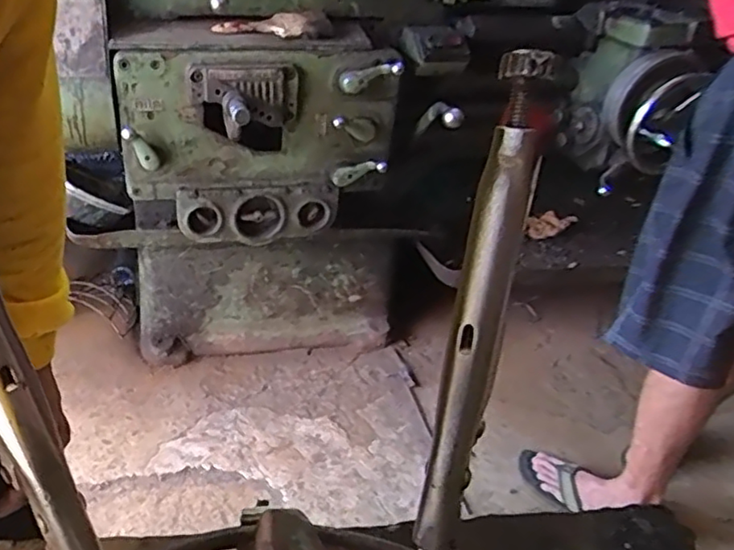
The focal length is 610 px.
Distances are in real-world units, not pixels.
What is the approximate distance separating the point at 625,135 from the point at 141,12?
95.7cm

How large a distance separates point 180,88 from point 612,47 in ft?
2.73

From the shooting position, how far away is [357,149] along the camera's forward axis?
4.154ft

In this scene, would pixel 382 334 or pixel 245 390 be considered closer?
pixel 245 390

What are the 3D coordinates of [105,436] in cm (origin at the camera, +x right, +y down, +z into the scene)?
(-58.1, 35.8, 127.0)

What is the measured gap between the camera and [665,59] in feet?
3.93

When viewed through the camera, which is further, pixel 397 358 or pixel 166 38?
pixel 397 358

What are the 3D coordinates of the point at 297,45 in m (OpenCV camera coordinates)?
(-0.138, -0.436, 1.163)

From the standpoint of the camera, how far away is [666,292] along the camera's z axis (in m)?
1.03

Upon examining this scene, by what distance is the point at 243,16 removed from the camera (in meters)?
1.16

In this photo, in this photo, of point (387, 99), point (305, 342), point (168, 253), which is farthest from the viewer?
point (305, 342)

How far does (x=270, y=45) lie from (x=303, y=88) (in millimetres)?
102

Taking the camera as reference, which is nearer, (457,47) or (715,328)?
(715,328)

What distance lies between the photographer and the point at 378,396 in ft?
4.93

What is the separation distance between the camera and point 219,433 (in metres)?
1.34

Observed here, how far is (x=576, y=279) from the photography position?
5.479ft

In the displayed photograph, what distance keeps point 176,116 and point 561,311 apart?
118.5 centimetres

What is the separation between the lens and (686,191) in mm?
988

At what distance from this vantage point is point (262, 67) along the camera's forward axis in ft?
3.69

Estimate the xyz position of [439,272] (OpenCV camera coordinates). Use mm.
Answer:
(169, -6, 1557)

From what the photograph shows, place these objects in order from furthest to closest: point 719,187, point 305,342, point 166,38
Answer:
point 305,342
point 166,38
point 719,187

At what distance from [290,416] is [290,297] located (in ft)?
1.02

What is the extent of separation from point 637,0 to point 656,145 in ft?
1.06
